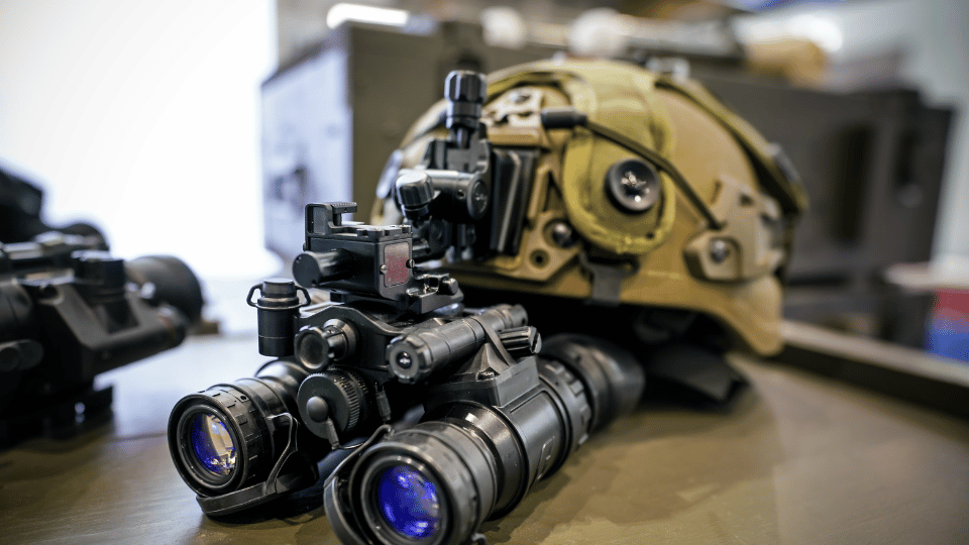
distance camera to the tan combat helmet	36.2 cm
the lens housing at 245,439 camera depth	26.7 cm
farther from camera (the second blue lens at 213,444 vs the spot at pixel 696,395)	the spot at pixel 696,395
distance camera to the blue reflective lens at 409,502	25.0 cm
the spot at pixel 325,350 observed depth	26.1 cm
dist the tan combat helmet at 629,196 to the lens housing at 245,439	21.2 cm
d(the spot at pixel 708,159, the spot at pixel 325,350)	25.1 cm
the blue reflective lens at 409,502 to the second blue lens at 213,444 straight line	9.0 cm
